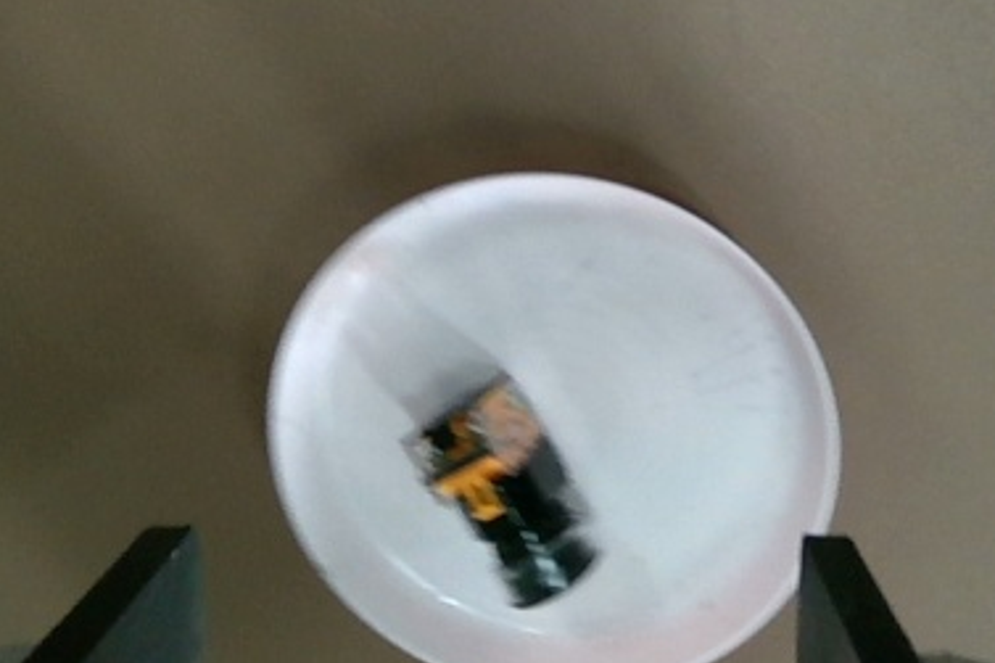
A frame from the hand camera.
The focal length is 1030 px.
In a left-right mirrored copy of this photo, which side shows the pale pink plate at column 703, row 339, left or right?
left
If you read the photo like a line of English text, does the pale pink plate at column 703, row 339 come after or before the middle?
after
